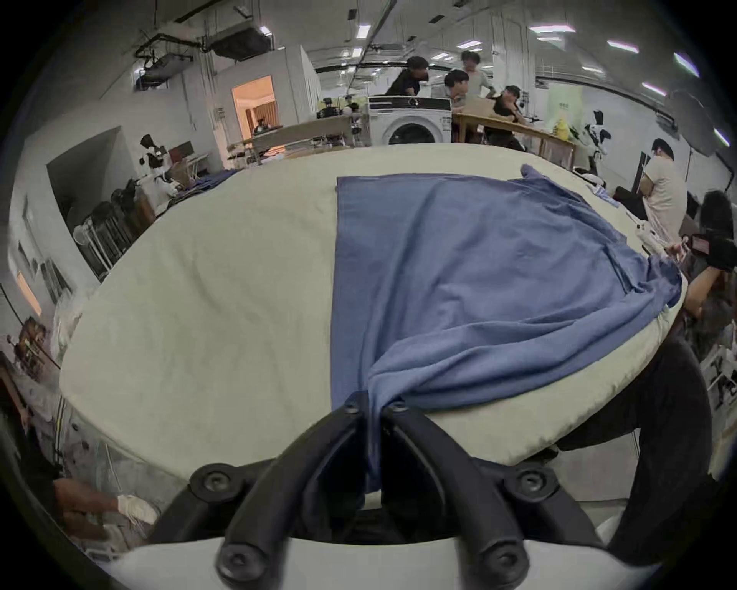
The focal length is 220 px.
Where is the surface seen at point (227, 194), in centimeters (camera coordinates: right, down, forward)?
(-45.2, -32.6, 55.7)

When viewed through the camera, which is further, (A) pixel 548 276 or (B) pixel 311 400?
(A) pixel 548 276

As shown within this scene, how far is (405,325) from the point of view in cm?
18.3

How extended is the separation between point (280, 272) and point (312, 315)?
0.273 ft

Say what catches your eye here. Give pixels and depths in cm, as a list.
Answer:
- shirt (478, 279): 21.0 cm

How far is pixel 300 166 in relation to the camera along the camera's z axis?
67.9cm

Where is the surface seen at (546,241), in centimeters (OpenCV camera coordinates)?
(26.4, -8.0, 24.8)

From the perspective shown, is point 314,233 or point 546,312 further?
point 314,233

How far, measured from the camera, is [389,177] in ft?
1.342

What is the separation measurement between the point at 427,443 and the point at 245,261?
0.294 meters

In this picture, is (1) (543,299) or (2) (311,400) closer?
(2) (311,400)

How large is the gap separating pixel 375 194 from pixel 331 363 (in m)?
0.300

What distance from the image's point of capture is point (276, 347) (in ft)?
0.574

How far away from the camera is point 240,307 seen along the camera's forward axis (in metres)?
0.210

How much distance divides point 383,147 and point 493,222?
30.67 inches

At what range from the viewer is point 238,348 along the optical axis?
175 millimetres

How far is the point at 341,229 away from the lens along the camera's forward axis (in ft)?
0.962

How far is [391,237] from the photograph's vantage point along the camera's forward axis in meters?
0.266
